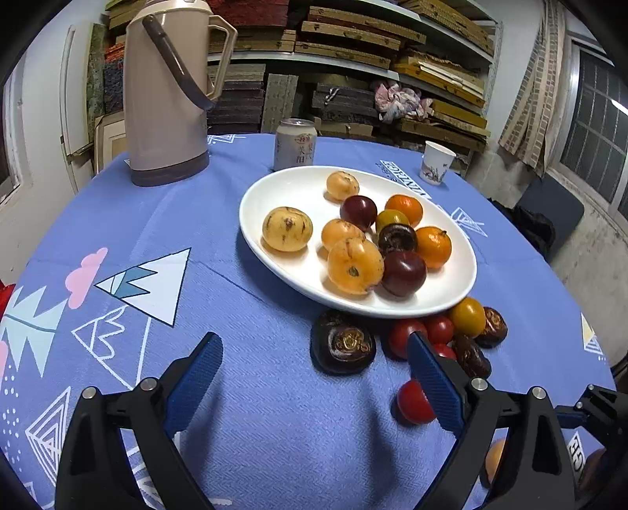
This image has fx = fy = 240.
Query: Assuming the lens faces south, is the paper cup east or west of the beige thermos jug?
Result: West
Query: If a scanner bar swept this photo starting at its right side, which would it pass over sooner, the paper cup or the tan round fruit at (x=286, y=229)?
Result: The paper cup
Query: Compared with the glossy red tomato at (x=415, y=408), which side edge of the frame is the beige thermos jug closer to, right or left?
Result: Left
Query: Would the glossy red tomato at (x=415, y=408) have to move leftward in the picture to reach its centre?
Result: Yes
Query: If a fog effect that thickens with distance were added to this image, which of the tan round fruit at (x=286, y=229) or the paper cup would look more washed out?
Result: The paper cup
